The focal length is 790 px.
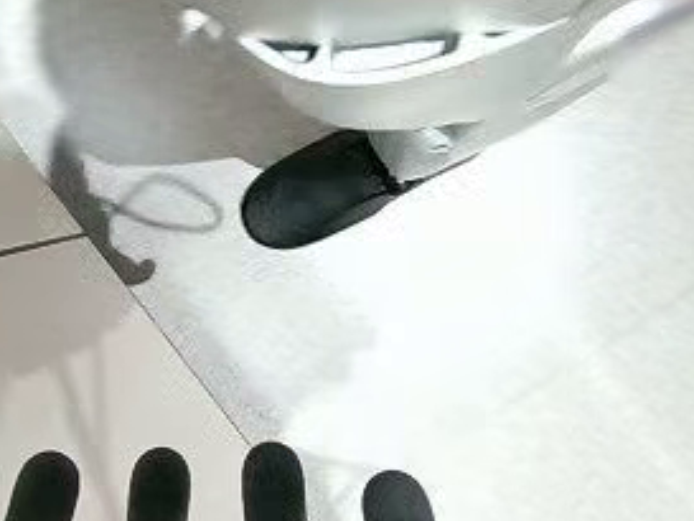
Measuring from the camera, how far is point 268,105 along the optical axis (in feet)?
1.87

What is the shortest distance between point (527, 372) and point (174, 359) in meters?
0.26

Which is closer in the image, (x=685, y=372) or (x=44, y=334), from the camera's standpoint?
(x=44, y=334)

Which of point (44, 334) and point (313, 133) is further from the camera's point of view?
point (313, 133)

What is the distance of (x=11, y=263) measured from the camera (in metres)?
0.36

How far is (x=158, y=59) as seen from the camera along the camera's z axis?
0.55m

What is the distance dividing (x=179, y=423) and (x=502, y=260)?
276 mm

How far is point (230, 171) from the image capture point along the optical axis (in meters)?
0.57

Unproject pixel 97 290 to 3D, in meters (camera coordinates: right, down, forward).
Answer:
(-0.148, 0.017, 0.457)

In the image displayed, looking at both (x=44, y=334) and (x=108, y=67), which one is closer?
(x=44, y=334)

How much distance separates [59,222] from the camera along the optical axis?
0.47 metres

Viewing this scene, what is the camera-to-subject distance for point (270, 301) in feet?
1.91

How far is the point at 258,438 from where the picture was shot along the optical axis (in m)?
0.59

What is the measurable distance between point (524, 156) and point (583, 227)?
6.5 centimetres

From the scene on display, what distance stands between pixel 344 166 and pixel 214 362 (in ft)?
0.56

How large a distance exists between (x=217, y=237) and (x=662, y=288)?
31.1 cm

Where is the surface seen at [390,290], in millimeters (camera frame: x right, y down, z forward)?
(29, 23, 594)

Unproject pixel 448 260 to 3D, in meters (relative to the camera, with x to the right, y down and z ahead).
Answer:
(0.069, 0.001, 0.597)

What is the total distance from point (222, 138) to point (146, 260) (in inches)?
4.06

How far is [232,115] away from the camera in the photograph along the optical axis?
56.6 centimetres

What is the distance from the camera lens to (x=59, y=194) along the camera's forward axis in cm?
55.3
